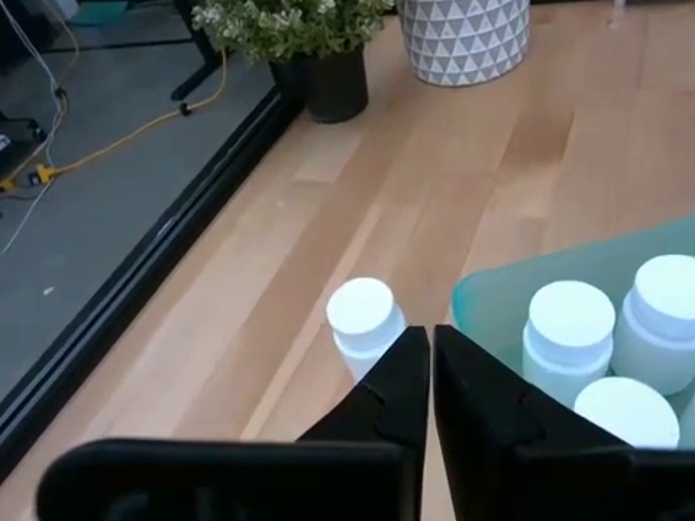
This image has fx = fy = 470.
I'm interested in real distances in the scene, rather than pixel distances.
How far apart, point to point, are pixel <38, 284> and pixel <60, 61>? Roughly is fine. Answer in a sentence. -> The Euclidean distance from pixel <38, 284> to pixel <60, 61> measures 2.6 m.
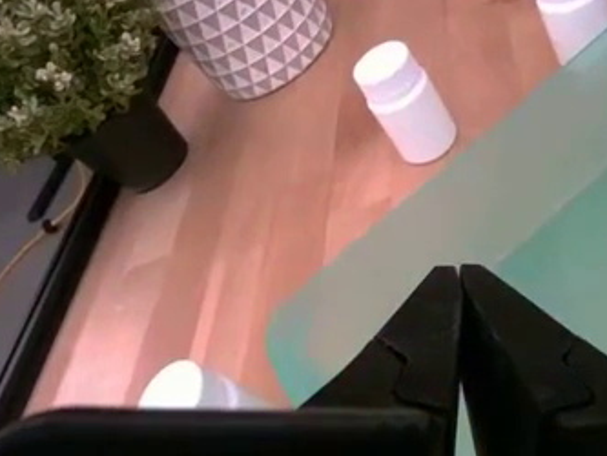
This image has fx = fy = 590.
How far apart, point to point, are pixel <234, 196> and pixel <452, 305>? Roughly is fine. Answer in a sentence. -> The Euclidean distance from pixel <234, 196> to pixel <452, 305> measures 0.4 m.
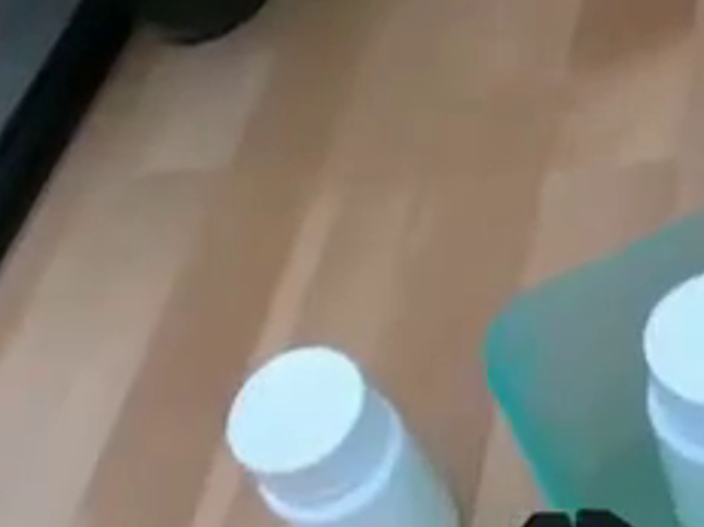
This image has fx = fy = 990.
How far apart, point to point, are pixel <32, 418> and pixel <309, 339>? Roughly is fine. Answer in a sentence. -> The Euclidean distance from pixel <32, 418> to pixel <309, 339> measures 0.1 m.
